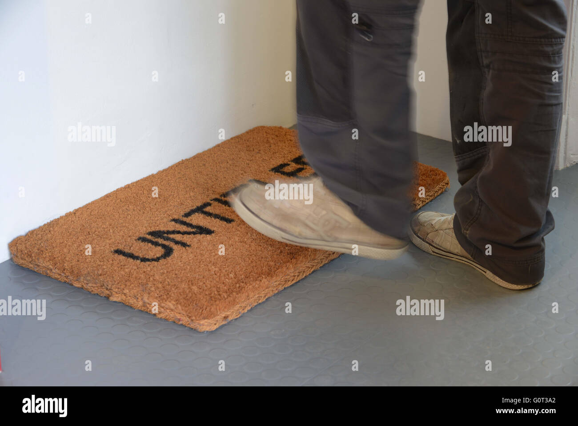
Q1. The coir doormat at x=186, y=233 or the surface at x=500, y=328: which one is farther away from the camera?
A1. coir doormat at x=186, y=233

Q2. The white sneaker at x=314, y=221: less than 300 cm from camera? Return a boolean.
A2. True

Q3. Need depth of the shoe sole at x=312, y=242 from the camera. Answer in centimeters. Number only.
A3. 140.0

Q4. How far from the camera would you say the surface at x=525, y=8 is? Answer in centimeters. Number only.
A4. 124.5

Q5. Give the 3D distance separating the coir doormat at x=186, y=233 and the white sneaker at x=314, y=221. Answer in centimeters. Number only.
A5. 24.1

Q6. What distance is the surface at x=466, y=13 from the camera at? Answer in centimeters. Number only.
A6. 136.6

